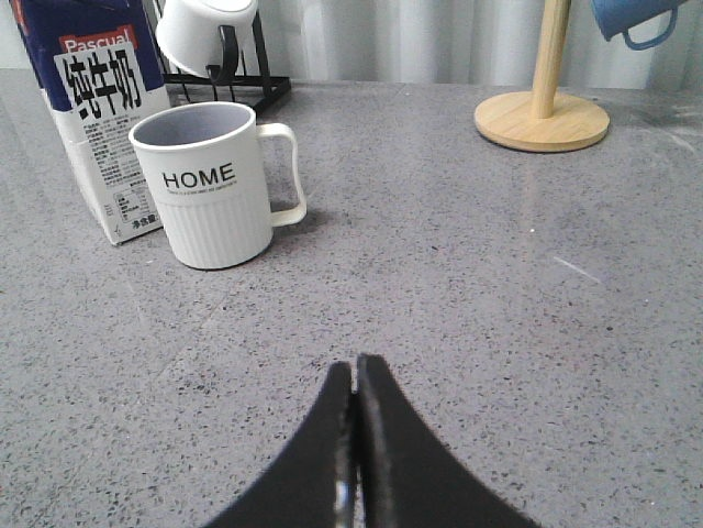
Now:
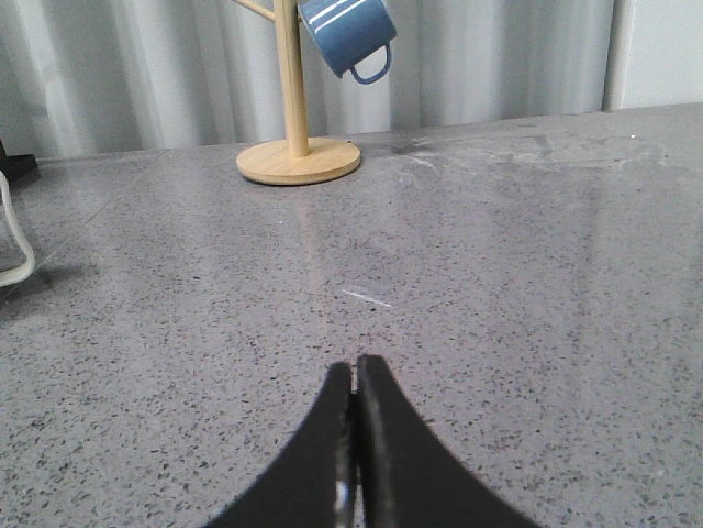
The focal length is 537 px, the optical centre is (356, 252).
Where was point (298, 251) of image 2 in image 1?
[532, 238]
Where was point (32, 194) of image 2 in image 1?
[289, 121]
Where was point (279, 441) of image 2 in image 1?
[512, 445]
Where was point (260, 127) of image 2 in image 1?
[498, 67]
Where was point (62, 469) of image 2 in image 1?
hidden
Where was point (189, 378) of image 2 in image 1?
[432, 356]
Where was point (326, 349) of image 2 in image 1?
[558, 361]
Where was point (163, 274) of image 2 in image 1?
[405, 237]
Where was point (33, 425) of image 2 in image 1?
[312, 364]
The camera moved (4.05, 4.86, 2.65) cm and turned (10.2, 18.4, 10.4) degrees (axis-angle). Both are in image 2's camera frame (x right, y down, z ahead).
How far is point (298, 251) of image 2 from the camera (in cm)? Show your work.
Same point in image 1: (532, 238)
Lens distortion: small
Without the rotation = (532, 238) rotated by (-10.2, -18.4, -10.4) degrees = (358, 318)
Parallax in y = 318 - 251 = 67 px
Pixels from centre = 318 - 252 = 66 px
Depth = (focal length * move down - pixels from centre * move ahead) / parallax = (537 * 4.86 - 66 * 2.65) / 67 = (2609.82 - 174.9) / 67 = 2434.92 / 67 = 36.3 cm
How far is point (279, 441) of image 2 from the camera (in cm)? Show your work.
Same point in image 1: (512, 445)
Lens distortion: small
Without the rotation = (512, 445) rotated by (-10.2, -18.4, -10.4) degrees = (383, 531)
Parallax in x = 383 - 279 = 104 px
Pixels from centre = 383 - 356 = 27 px
Depth = (focal length * move right - pixels from centre * move ahead) / parallax = (537 * 4.05 - 27 * 2.65) / 104 = (2174.85 - 71.55) / 104 = 2103.3 / 104 = 20.2 cm
